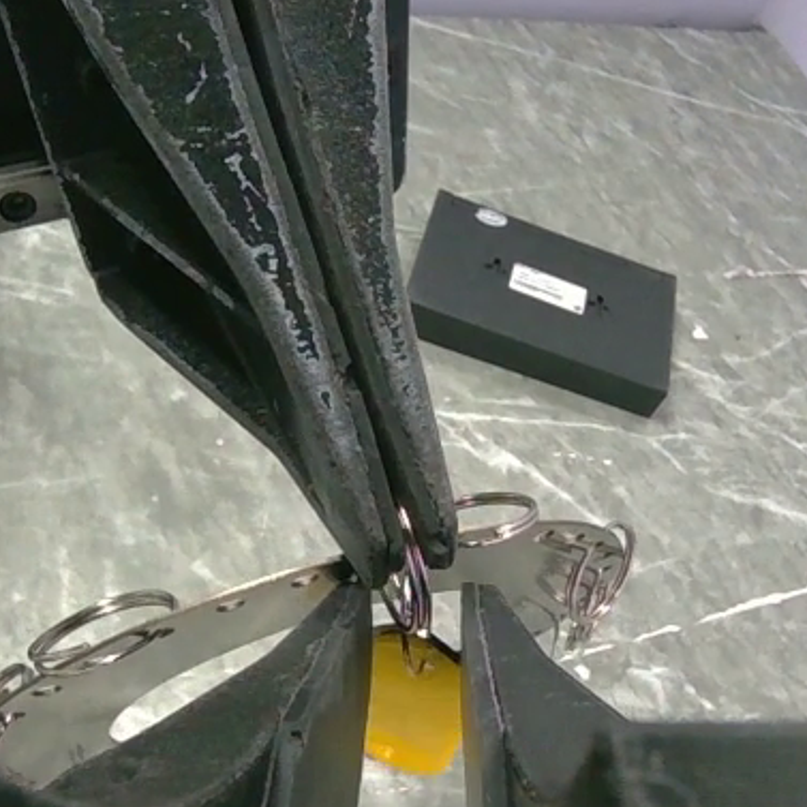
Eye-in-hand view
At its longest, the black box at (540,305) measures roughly 0.16 metres.
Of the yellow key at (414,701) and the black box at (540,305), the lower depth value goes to the yellow key.
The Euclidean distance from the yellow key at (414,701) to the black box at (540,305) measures 0.42 metres.
